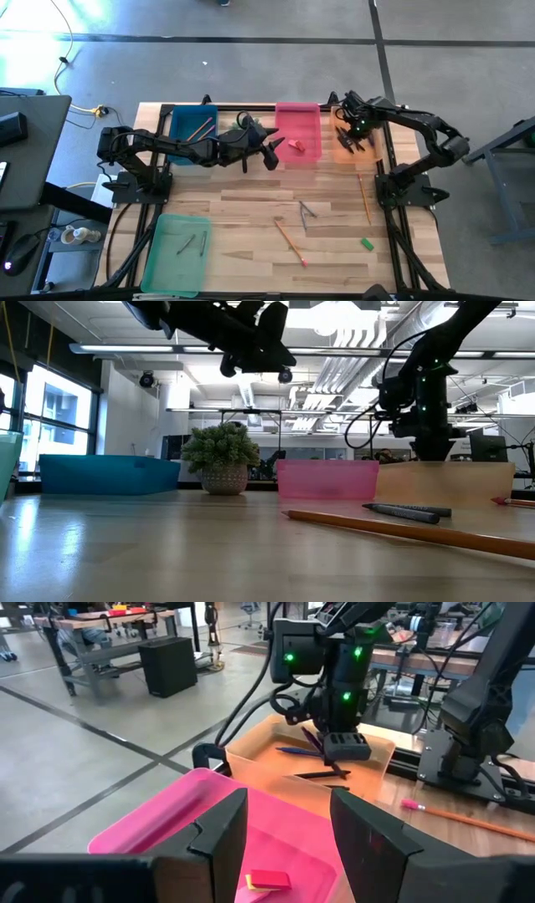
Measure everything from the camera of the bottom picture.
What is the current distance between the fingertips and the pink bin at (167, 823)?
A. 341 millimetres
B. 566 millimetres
A.
